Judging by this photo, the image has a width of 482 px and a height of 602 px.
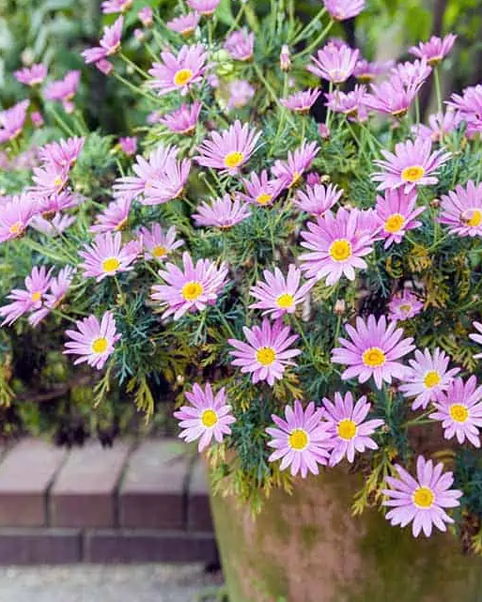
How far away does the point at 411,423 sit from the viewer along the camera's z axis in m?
0.90

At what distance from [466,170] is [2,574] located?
56.0 inches

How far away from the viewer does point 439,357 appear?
35.3 inches

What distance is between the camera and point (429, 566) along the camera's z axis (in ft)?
3.80

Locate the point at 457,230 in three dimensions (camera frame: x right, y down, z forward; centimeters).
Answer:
(24, -8, 87)

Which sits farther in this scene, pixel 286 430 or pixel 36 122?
pixel 36 122

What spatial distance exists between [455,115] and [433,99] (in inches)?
30.7

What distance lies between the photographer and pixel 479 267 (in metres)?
0.98

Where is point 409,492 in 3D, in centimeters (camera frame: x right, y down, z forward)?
(19, 21, 90)

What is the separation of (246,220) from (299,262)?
4.7 inches

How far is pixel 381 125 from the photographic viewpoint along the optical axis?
52.0 inches

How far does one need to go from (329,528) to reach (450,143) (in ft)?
1.83

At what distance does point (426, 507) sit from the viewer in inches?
35.0

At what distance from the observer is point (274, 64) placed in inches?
45.8

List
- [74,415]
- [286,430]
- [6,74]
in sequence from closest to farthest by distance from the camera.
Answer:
1. [286,430]
2. [74,415]
3. [6,74]

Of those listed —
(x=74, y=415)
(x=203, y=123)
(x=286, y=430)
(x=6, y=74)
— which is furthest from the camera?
(x=6, y=74)

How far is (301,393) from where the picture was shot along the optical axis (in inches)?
35.3

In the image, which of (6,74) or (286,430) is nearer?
(286,430)

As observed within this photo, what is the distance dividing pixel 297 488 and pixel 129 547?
0.86 metres

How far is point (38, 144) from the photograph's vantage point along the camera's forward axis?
149cm

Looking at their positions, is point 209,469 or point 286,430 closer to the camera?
point 286,430

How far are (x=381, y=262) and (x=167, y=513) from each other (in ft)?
3.62

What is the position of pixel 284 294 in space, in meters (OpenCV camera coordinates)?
(0.05, -0.01, 0.88)
